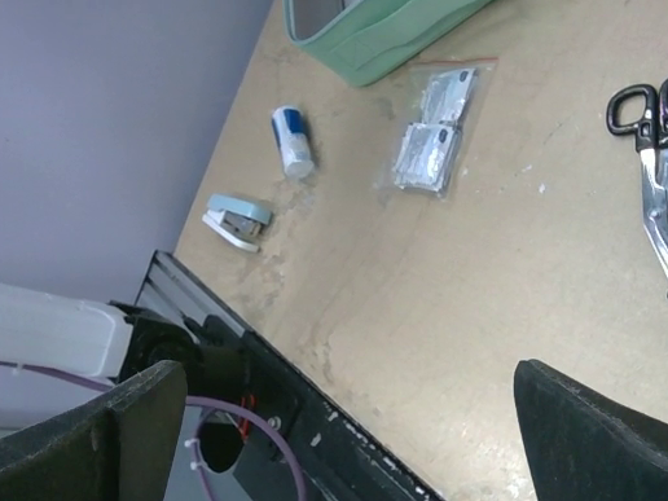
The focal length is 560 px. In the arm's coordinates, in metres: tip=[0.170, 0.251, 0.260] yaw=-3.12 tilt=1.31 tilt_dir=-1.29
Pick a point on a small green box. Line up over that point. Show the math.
Small green box: at (361, 31)
Spot straight below the gripper: (655, 432)
Gap right in the picture ≈ -0.156 m
Gap up in the picture ≈ 0.336 m
Picture right, in the arm's axes = (cos(yaw), sin(yaw)) = (cos(-3.12), sin(-3.12)) = (-1.000, -0.022)
Picture up, in the arm's axes = (-sin(yaw), cos(yaw)) = (0.022, -1.000)
Move = gap right * picture right + gap up * picture up = -0.156 * (-1.000, -0.022) + 0.336 * (0.022, -1.000) = (0.163, -0.333) m
New position = tip + move = (0.170, 0.251) + (0.163, -0.333) = (0.333, -0.082) m
Length of the move = sqrt(0.163^2 + (-0.333)^2) = 0.371 m
Lined up before moving (within 0.02 m)? 0.371 >= 0.02, so no
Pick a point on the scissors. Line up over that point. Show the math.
Scissors: at (654, 130)
Spot straight below the gripper: (655, 432)
Gap right in the picture ≈ 0.030 m
Gap up in the picture ≈ 0.182 m
Picture right, in the arm's axes = (cos(yaw), sin(yaw)) = (cos(-3.12), sin(-3.12)) = (-1.000, -0.022)
Picture up, in the arm's axes = (-sin(yaw), cos(yaw)) = (0.022, -1.000)
Move = gap right * picture right + gap up * picture up = 0.030 * (-1.000, -0.022) + 0.182 * (0.022, -1.000) = (-0.026, -0.183) m
New position = tip + move = (0.170, 0.251) + (-0.026, -0.183) = (0.144, 0.068) m
Length of the move = sqrt((-0.026)^2 + (-0.183)^2) = 0.185 m
Lined up before moving (within 0.02 m)? 0.185 >= 0.02, so no
